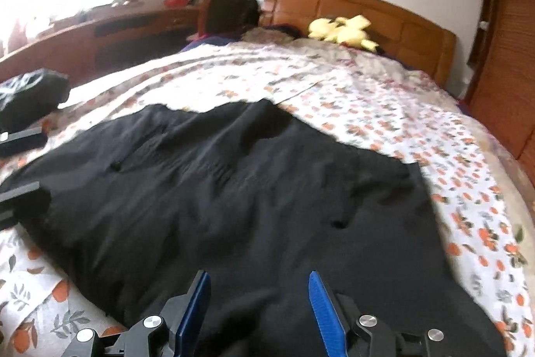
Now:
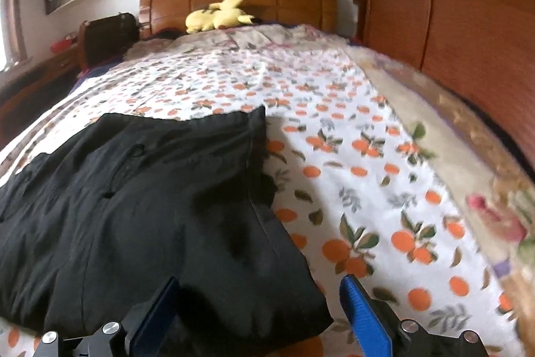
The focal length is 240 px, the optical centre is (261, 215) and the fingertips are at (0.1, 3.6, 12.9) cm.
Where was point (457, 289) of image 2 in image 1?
out of view
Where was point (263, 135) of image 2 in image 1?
[426, 200]
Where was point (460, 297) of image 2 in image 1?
out of view
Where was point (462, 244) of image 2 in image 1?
[528, 343]
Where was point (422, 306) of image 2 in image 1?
out of view
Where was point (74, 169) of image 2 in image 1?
[240, 149]
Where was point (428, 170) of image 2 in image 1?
[521, 276]
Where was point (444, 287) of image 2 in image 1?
out of view
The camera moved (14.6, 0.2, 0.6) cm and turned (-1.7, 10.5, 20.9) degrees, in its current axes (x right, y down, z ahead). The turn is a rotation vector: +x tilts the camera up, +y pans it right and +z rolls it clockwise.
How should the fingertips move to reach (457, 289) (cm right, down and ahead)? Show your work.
In image 1: out of view, so can't triangulate
Depth ≈ 14.2 cm
Right of the camera ≈ 16.3 cm
Down from the camera ≈ 6.2 cm
Offset = (right, down, depth) − fingertips = (16.3, 6.2, 14.2) − (0.1, 3.6, 12.9) = (16.2, 2.6, 1.3) cm
Would the fingertips close on that exact spot? no
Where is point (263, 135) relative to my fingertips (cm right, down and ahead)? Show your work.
In image 1: (426, 200)
Lens distortion: too large to triangulate
Depth ≈ 28.9 cm
Right of the camera ≈ 0.2 cm
Down from the camera ≈ -9.9 cm
Offset = (right, down, depth) − fingertips = (0.2, -9.9, 28.9) − (0.1, 3.6, 12.9) = (0.1, -13.5, 16.0) cm
Would the fingertips close on that exact spot? no
